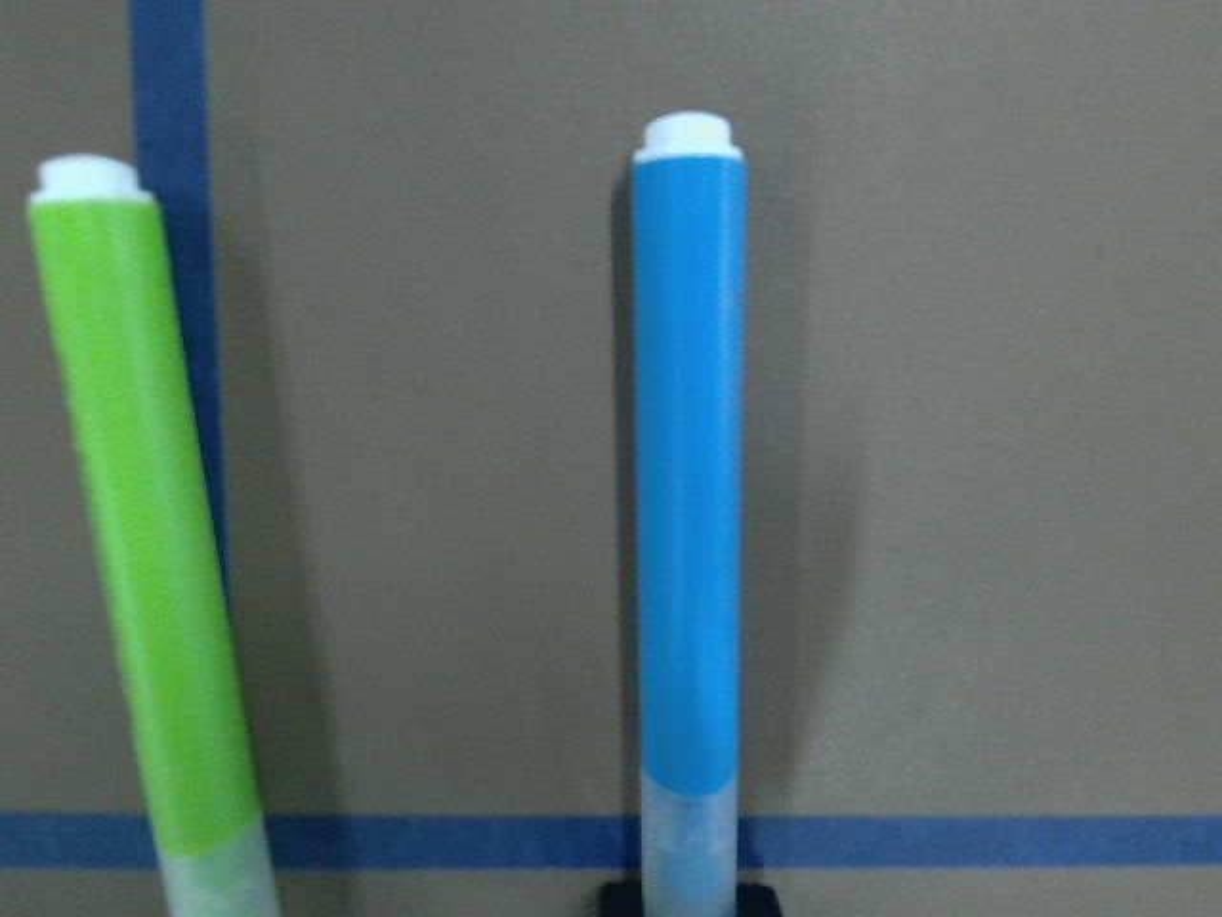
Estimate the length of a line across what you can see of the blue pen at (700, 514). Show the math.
Physical size ≈ 1.5 cm
Endpoints: (636, 514), (739, 514)
Apparent size = 739 - 636 = 103 px
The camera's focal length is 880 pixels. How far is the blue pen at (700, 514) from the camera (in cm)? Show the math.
Depth = focal length × physical size / apparent size = 880 × 1.5 / 103 = 12.8 cm
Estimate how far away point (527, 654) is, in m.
0.14
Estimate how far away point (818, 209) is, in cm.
13.3
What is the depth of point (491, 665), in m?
0.14
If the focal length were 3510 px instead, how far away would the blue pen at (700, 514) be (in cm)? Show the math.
Depth = focal length × physical size / apparent size = 3510 × 1.5 / 103 = 51.1 cm
